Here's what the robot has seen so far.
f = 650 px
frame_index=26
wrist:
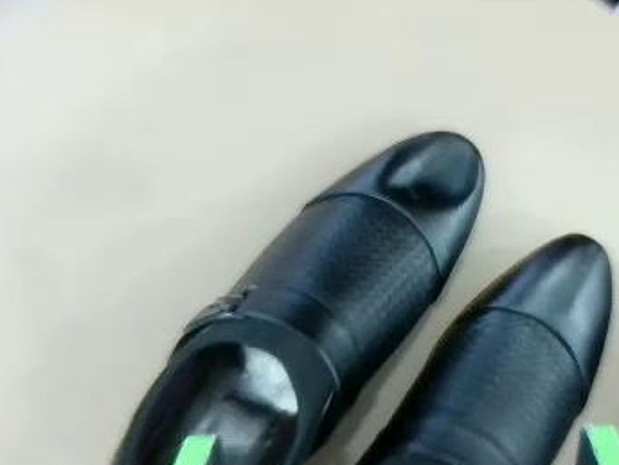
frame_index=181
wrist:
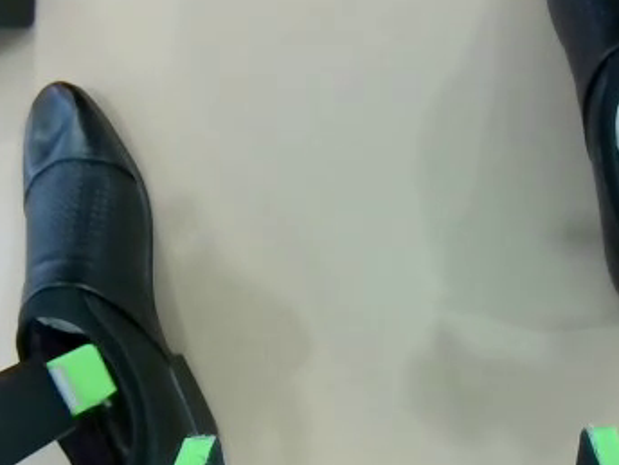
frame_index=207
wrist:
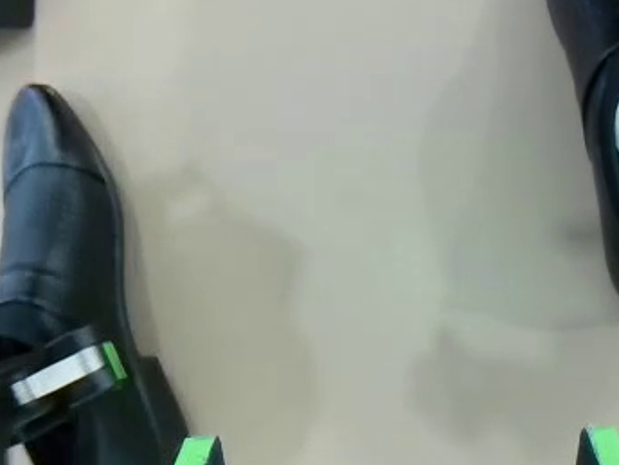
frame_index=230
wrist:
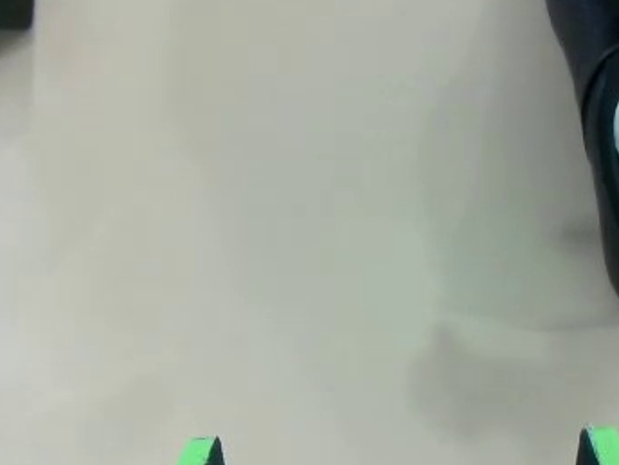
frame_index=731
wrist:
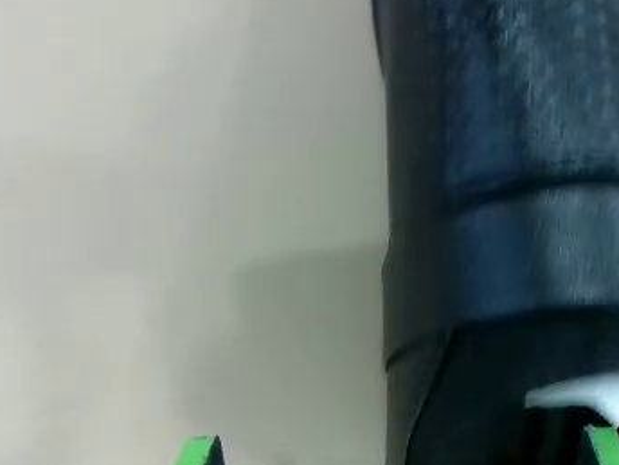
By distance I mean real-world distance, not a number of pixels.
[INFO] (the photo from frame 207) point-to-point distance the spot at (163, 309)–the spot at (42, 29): 23.7 cm.
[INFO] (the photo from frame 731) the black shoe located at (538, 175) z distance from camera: 12.1 cm.
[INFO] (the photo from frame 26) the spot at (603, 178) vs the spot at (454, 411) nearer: The spot at (454, 411).
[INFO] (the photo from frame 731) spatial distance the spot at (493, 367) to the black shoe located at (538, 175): 3.8 cm.
